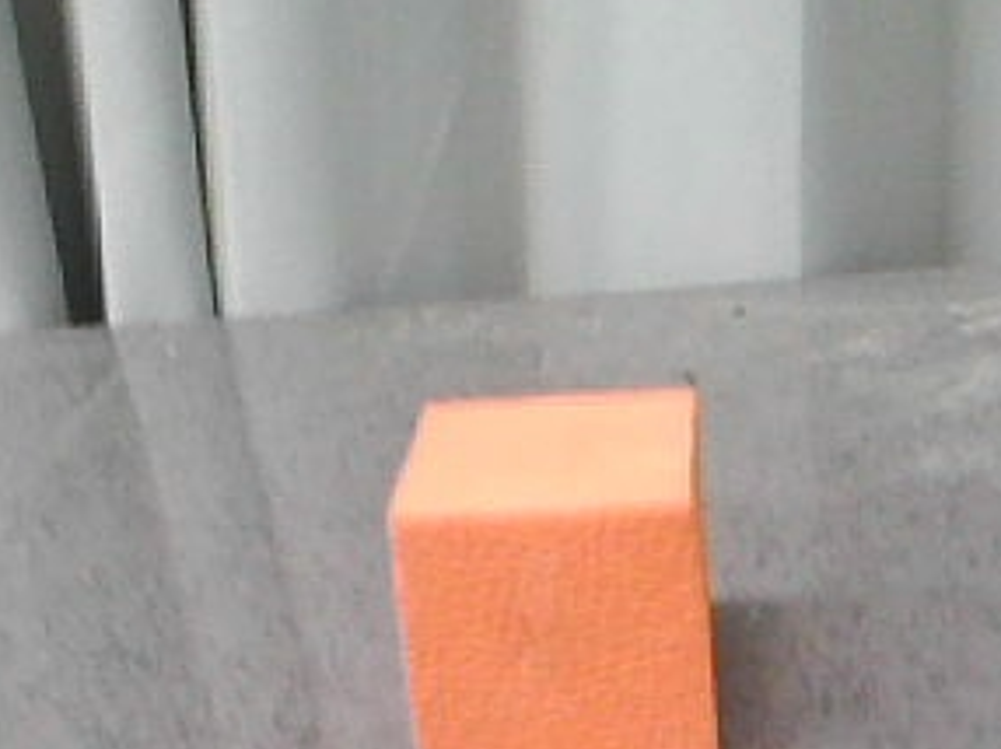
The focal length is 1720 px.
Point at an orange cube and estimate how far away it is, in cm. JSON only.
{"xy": [551, 558], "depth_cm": 32.0}
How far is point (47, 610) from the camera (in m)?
0.437
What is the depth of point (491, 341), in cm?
62.1
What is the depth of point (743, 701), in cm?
36.6
